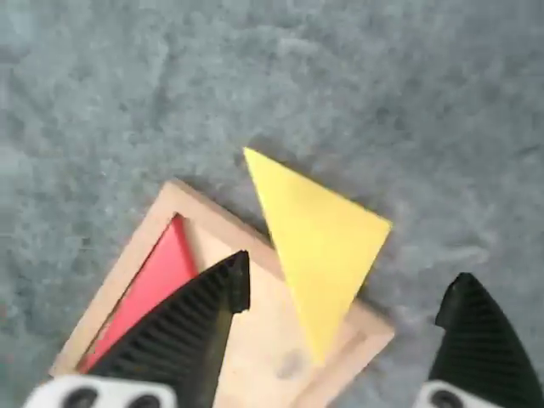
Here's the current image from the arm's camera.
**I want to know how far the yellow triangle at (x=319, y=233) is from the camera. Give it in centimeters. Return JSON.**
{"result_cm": 17.5}

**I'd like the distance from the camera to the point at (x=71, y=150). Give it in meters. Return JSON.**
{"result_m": 0.177}

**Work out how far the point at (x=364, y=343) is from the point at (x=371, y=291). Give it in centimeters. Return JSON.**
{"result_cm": 2.9}

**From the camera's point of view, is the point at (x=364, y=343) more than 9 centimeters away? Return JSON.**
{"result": true}

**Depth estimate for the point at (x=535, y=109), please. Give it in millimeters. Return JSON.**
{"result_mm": 156}

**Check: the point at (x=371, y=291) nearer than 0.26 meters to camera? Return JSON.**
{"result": true}

